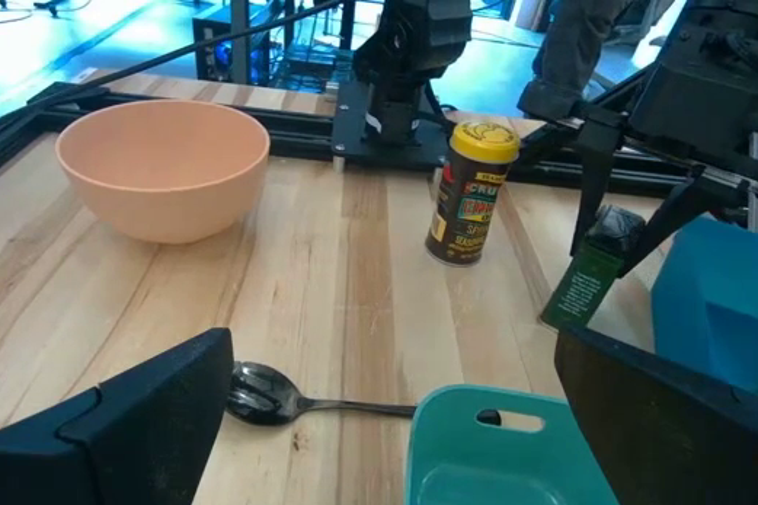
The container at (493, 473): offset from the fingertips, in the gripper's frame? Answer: Measured from the fingertips in gripper coordinates, the container at (493, 473) lies 6.0 centimeters right, 13.2 centimeters down and 9.9 centimeters forward.
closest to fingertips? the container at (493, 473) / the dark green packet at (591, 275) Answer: When the container at (493, 473) and the dark green packet at (591, 275) are compared by distance to the fingertips, the closer is the container.
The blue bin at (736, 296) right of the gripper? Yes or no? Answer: yes
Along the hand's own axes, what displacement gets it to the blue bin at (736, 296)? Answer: Using the gripper's own axes, the move from the fingertips to the blue bin at (736, 296) is 29.9 centimeters right, 9.8 centimeters down and 25.7 centimeters forward.
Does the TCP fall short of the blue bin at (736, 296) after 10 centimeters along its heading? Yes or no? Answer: yes
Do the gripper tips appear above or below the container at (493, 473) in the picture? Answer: In the picture, the gripper tips are above the container at (493, 473).
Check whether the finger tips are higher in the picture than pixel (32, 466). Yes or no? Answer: Yes.
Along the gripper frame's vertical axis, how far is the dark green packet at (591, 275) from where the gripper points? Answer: The up/down move of the end effector in its own frame that lines it up with the dark green packet at (591, 275) is 5.7 centimeters down.
